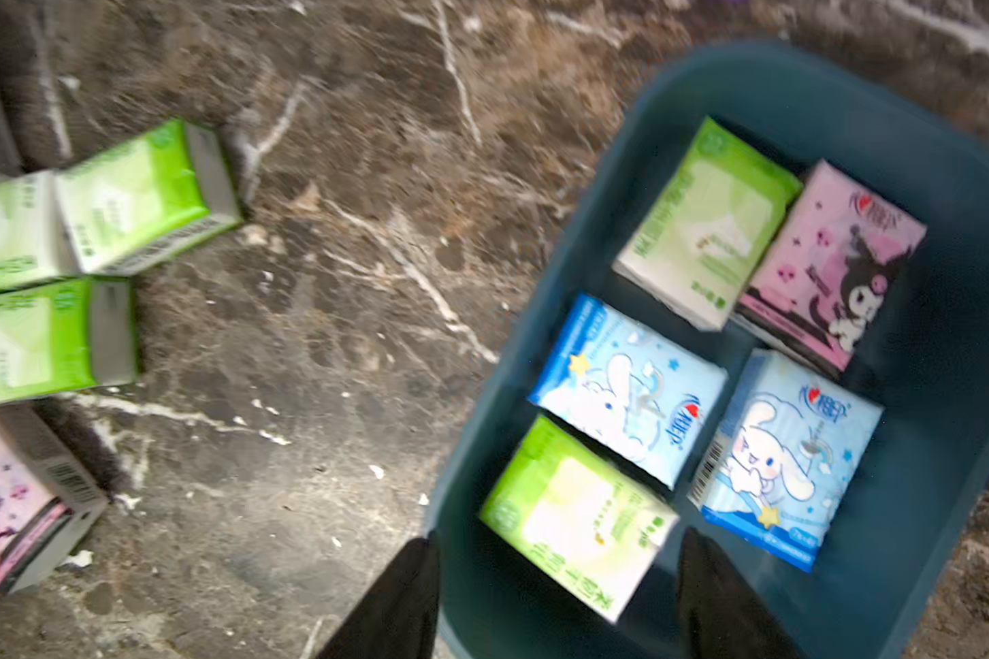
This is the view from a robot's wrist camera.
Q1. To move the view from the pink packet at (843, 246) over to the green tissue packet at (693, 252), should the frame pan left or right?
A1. left

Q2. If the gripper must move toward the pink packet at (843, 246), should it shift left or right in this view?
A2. right

